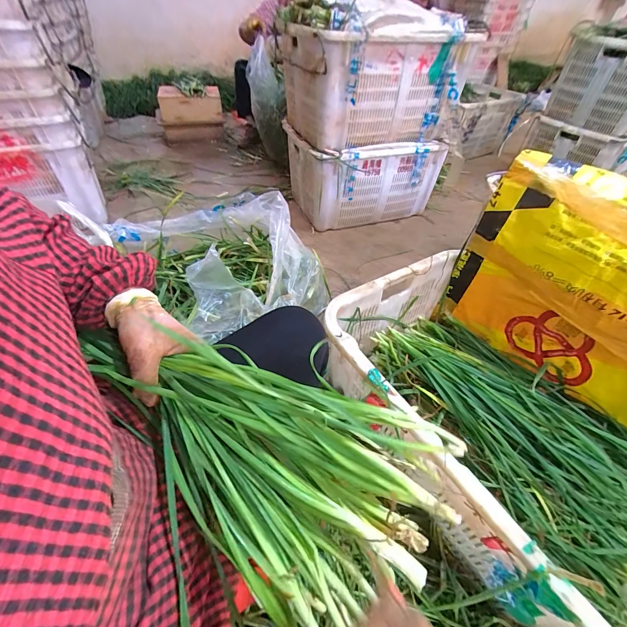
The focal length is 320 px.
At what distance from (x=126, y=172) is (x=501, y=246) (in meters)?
2.01

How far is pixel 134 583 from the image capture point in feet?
0.83

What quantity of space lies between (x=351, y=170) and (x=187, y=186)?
1.02m

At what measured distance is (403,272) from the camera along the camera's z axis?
742mm

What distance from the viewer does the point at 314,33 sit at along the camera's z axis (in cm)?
102.0

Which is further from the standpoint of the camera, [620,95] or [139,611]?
[620,95]

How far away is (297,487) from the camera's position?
0.27 meters

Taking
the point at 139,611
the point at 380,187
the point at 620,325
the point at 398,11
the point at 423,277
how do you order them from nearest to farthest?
the point at 139,611 < the point at 620,325 < the point at 423,277 < the point at 398,11 < the point at 380,187

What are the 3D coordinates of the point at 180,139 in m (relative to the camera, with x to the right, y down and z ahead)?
(-0.986, -1.291, 2.342)

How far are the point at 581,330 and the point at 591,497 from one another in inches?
12.03

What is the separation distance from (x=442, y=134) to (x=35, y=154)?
1616mm

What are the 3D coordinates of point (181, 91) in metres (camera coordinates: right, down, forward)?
(-0.917, -1.541, 2.193)

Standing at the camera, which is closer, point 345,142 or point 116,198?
point 345,142

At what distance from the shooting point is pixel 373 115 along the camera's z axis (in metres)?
1.18

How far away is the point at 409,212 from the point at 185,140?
5.654 ft

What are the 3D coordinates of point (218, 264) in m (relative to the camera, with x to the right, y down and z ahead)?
(-0.200, -0.103, 0.661)

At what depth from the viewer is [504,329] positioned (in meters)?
0.80

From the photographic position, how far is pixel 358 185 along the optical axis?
140.0 cm

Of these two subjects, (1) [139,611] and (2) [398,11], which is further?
(2) [398,11]

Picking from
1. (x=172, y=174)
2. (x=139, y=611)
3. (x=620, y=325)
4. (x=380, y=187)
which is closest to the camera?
(x=139, y=611)

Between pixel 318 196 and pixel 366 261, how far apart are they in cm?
37.0

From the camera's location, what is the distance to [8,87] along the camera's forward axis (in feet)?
3.38

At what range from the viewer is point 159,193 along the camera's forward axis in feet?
5.63
